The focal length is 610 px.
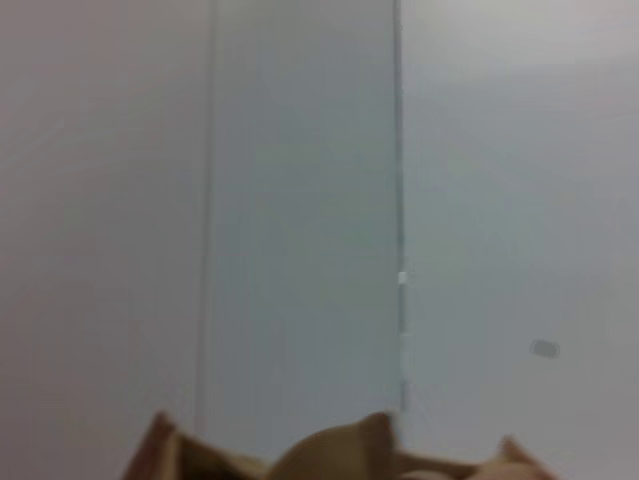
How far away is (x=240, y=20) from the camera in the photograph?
699mm

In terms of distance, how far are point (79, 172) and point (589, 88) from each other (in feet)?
2.234

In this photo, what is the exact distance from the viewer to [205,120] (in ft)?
2.095

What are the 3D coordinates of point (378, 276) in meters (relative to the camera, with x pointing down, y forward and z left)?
(0.050, 0.901, -0.098)

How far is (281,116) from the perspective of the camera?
748mm

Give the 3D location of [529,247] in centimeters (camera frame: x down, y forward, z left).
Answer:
(0.6, 84.5, -29.9)

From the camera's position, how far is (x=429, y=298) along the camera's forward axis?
0.905 meters

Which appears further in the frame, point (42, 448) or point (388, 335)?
point (388, 335)

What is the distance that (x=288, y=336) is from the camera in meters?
0.717

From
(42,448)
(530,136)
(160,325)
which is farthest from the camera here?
(530,136)

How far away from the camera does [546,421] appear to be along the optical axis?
2.615 ft

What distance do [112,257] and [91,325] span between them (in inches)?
2.39

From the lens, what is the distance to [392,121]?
0.985m

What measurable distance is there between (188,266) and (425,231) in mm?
442

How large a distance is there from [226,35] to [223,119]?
3.81 inches

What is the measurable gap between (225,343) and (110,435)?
0.152m

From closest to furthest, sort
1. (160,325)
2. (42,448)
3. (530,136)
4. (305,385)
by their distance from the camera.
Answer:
1. (42,448)
2. (160,325)
3. (305,385)
4. (530,136)

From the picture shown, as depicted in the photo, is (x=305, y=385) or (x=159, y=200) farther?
(x=305, y=385)

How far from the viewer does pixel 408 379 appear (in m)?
0.901

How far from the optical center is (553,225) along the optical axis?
32.85 inches

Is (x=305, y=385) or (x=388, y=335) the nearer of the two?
(x=305, y=385)

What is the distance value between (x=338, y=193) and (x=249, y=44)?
234 mm

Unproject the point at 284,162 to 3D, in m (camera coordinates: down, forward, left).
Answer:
(-0.098, 0.743, 0.035)
